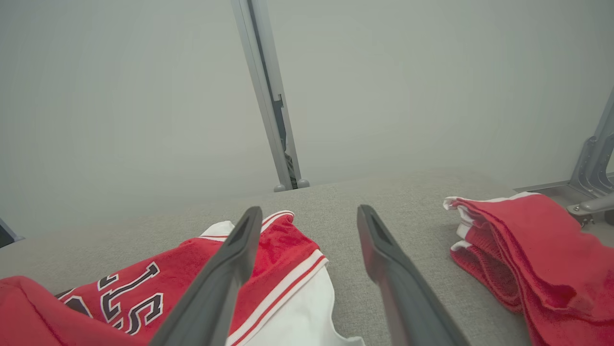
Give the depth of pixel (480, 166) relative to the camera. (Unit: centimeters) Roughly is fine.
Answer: Measured from the camera, pixel (480, 166) is 74 cm away.
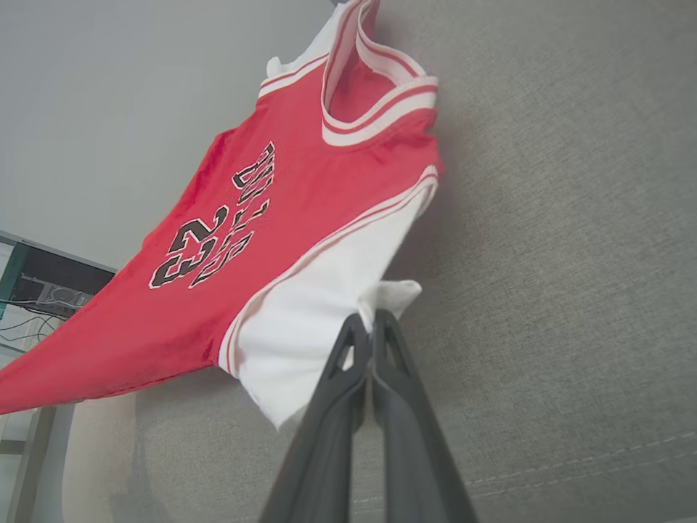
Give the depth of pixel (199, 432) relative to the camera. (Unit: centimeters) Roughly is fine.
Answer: Measured from the camera, pixel (199, 432) is 29 cm away.
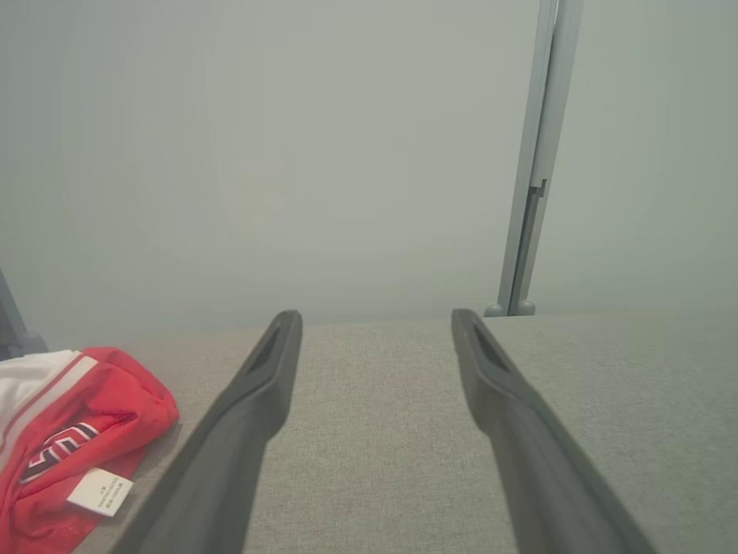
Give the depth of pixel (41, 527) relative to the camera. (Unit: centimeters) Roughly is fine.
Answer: Measured from the camera, pixel (41, 527) is 22 cm away.
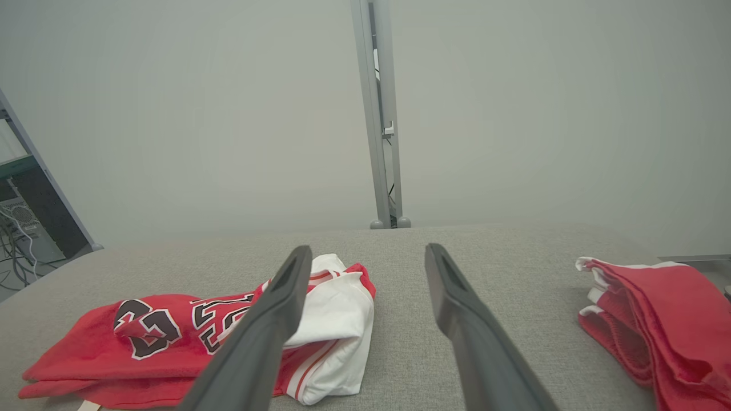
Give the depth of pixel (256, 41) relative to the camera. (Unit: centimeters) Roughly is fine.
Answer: Measured from the camera, pixel (256, 41) is 61 cm away.
